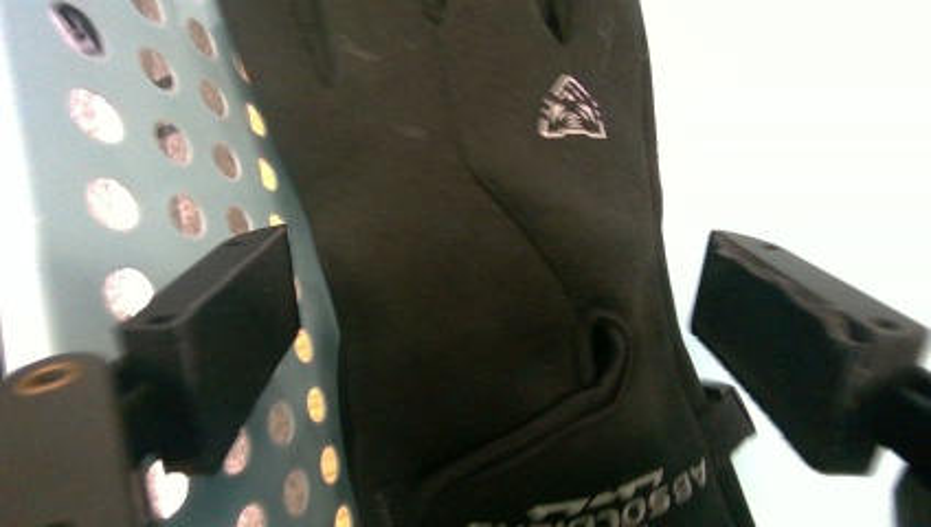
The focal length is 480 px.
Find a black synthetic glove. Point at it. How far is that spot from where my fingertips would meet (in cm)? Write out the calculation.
Where the fingertips would meet: at (508, 272), depth ≈ 11.2 cm
Black synthetic glove: at (460, 108), depth ≈ 9.3 cm
Forward = object depth - fingertip depth = 9.3 - 11.2 = -1.9 cm
Right of the fingertips ≈ -1.1 cm
Down from the fingertips ≈ -3.2 cm
Distance = sqrt(forward^2 + right^2 + down^2) = sqrt((-1.9)^2 + (-1.1)^2 + (-3.2)^2) = 3.9 cm
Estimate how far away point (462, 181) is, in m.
0.092
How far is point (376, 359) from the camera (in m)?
0.097
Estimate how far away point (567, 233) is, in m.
0.090
